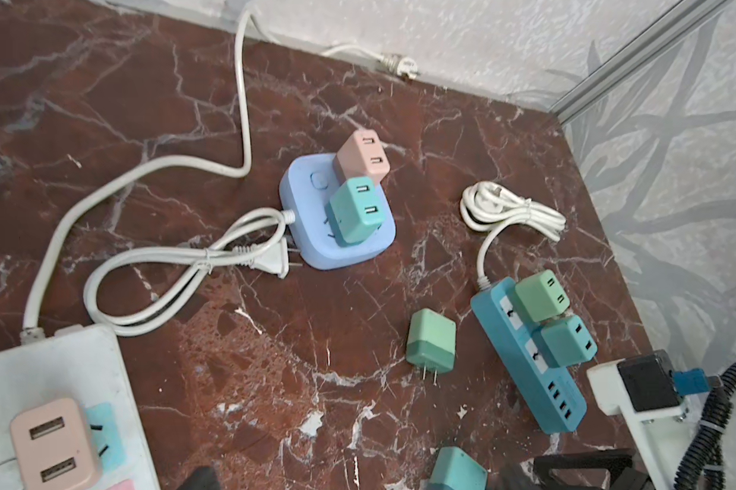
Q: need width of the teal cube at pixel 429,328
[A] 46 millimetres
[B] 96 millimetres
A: [A] 46 millimetres
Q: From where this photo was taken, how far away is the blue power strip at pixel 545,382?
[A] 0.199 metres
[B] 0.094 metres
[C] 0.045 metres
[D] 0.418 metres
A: [D] 0.418 metres
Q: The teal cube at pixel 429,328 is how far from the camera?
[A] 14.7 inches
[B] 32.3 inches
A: [A] 14.7 inches
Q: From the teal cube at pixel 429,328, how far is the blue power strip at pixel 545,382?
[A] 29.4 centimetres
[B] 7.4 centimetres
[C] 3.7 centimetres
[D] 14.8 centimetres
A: [D] 14.8 centimetres
